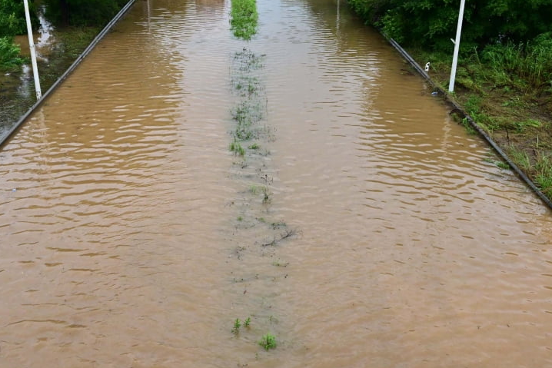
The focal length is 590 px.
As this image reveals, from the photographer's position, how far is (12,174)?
11.5 metres

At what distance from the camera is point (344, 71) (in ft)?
60.9

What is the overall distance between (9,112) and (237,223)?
8.05 meters

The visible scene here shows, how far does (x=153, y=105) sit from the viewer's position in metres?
15.1

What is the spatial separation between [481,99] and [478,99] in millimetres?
189

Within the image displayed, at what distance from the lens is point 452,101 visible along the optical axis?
15.6m

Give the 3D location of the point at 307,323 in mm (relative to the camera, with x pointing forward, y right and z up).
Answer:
(7779, 409, -1811)

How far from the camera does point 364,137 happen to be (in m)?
13.6

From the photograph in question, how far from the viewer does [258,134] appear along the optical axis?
13.5 meters

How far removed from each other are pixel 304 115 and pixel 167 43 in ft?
28.5

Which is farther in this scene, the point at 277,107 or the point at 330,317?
the point at 277,107

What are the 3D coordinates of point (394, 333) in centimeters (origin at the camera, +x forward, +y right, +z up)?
(765, 149, -188)

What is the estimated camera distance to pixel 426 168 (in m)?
12.3

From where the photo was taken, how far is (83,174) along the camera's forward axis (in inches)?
451

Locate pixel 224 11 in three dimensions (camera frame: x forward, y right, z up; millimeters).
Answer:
(26729, -2360, 7987)

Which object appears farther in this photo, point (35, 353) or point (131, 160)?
point (131, 160)

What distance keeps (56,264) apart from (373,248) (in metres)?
4.86

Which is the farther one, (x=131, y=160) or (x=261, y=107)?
(x=261, y=107)

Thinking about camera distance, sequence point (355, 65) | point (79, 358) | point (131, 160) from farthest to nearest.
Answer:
1. point (355, 65)
2. point (131, 160)
3. point (79, 358)

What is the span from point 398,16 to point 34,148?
13260mm

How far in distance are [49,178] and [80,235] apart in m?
2.43

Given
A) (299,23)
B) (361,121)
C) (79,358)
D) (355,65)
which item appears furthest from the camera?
(299,23)

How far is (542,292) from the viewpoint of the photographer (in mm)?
8540
